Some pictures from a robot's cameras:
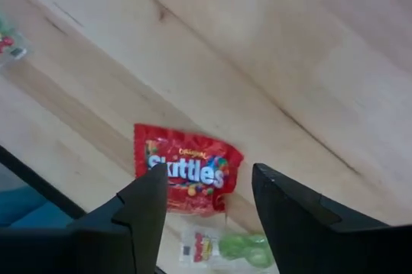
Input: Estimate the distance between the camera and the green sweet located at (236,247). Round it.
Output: 19cm
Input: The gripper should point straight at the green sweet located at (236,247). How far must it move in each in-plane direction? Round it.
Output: 2cm right, then 9cm down
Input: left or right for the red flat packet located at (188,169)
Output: left
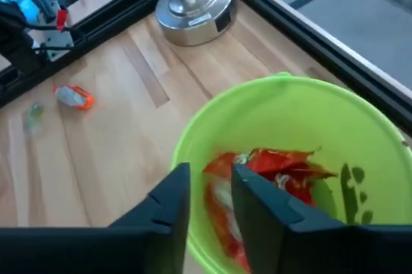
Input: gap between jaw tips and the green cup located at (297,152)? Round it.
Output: 14cm
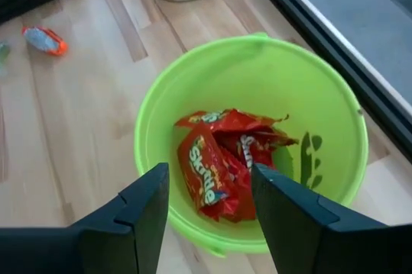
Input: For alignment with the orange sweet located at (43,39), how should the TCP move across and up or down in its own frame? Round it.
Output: 23cm left, then 6cm up
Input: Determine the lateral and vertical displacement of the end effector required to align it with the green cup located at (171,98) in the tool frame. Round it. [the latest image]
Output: 3cm left, then 1cm up
